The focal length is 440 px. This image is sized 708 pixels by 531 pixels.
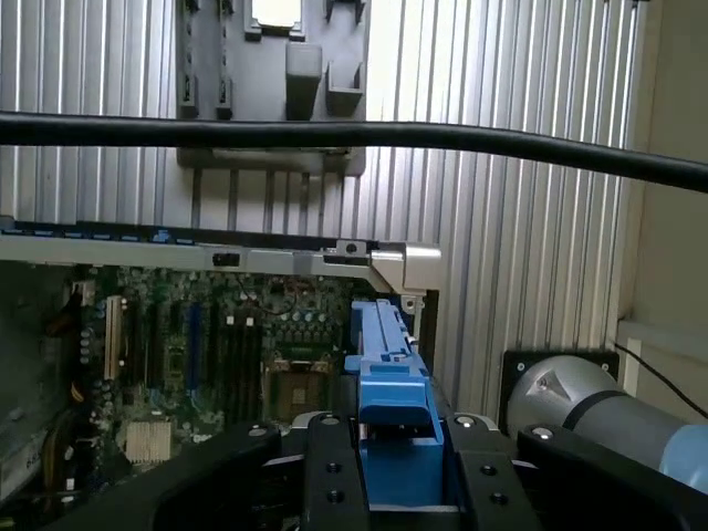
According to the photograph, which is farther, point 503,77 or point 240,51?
point 503,77

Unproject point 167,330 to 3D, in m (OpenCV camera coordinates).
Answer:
(-0.201, 0.065, 0.470)

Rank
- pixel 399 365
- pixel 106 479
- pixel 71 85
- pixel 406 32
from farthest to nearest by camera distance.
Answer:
pixel 406 32, pixel 71 85, pixel 106 479, pixel 399 365

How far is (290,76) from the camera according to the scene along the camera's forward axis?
0.352 m

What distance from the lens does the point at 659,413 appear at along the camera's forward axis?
41.9 centimetres

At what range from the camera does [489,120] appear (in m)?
0.527

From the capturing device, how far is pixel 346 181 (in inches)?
19.96

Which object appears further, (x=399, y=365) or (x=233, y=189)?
(x=233, y=189)

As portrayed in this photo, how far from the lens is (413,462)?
0.351ft

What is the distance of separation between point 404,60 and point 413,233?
0.666ft

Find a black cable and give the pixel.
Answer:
(354,136)

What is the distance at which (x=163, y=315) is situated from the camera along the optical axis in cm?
46.7

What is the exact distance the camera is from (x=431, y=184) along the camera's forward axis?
1.711 ft

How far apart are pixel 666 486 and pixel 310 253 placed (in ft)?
0.952

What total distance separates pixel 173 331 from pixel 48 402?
127mm

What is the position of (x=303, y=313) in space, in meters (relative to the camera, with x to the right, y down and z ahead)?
(-0.056, 0.048, 0.491)

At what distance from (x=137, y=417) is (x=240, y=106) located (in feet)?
1.172

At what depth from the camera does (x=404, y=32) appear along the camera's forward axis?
504 millimetres
